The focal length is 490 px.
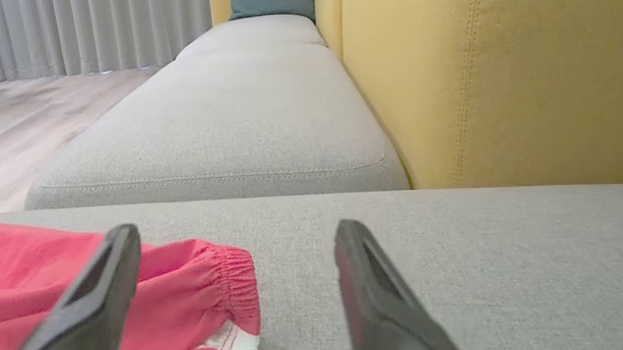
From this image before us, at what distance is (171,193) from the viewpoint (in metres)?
0.644

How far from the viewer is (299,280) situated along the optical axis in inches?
12.77

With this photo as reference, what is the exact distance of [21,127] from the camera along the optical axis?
2291mm

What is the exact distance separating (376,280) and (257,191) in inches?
22.20

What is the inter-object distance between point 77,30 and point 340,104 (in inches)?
136.24

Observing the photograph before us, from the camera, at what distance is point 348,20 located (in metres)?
1.397

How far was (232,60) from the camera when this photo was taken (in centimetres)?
129.1

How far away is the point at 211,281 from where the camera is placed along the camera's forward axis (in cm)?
23.5

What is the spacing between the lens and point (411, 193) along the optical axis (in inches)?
19.07

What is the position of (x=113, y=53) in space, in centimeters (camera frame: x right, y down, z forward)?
(-156.0, -96.9, 369.0)

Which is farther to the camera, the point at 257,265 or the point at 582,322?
the point at 257,265

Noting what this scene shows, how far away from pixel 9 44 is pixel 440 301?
13.978 feet

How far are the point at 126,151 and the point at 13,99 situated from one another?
2.845 m

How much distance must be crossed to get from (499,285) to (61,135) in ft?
7.249

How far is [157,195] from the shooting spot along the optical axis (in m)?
0.644

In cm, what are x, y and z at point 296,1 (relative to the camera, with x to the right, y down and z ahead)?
(-8.8, -94.4, 270.6)

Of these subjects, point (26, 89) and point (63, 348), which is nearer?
point (63, 348)

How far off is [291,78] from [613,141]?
61.0 centimetres

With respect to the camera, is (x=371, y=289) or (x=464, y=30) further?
(x=464, y=30)

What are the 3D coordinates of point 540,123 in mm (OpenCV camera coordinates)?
(249, -56, 582)

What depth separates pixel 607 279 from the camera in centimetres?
33.2

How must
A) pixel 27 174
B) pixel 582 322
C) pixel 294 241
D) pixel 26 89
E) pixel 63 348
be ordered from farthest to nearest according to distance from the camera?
pixel 26 89
pixel 27 174
pixel 294 241
pixel 582 322
pixel 63 348

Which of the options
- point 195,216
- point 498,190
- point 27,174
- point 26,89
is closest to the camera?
point 195,216
